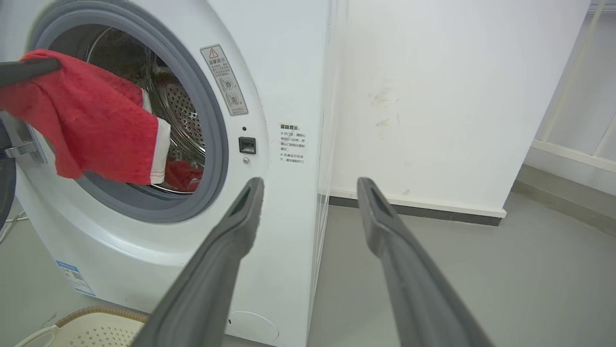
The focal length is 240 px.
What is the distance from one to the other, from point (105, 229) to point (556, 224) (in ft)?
4.990

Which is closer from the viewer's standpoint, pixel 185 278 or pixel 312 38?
pixel 185 278

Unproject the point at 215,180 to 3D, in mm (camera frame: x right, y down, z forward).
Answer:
(-135, 14, 352)

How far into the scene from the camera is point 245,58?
0.249m

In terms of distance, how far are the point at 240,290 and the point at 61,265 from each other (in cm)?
46.9

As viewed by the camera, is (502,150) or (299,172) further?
(502,150)

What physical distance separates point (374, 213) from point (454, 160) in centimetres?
91.2

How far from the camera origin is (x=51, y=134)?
24.4 cm

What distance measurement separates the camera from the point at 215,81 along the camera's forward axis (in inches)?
11.30

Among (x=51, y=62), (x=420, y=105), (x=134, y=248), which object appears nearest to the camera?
(x=51, y=62)

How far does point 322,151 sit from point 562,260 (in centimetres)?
103.1

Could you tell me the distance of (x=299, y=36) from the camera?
232 millimetres

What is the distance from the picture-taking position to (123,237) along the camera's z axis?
46.0cm

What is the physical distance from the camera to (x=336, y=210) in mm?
1003

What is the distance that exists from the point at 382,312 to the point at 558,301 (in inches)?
20.63

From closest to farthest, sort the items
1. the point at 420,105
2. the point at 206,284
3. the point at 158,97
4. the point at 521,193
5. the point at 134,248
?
the point at 206,284 → the point at 134,248 → the point at 158,97 → the point at 420,105 → the point at 521,193

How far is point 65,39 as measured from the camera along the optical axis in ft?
1.048

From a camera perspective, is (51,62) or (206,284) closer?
(206,284)

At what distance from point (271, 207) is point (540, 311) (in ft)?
2.659

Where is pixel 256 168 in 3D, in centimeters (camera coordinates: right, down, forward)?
(-7.0, -0.5, 33.0)

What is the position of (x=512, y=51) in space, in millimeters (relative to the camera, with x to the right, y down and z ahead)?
(612, -356, 677)

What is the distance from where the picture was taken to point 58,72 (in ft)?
0.782

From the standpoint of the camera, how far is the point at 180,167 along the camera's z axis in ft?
2.163
